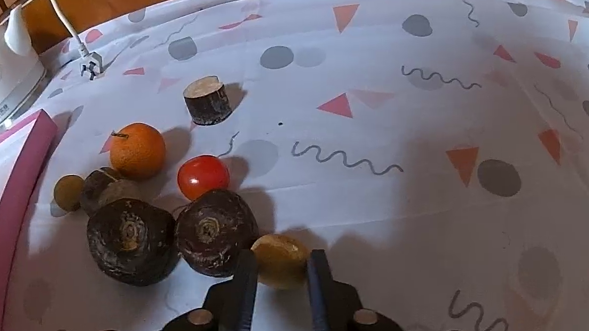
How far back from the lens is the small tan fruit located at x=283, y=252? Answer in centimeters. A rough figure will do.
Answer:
13
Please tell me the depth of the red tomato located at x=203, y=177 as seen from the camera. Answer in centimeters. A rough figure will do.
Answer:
16
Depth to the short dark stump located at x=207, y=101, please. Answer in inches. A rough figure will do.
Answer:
8
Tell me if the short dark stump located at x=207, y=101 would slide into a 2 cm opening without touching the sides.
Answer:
No
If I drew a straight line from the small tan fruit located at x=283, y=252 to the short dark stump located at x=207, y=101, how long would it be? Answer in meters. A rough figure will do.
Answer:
0.13
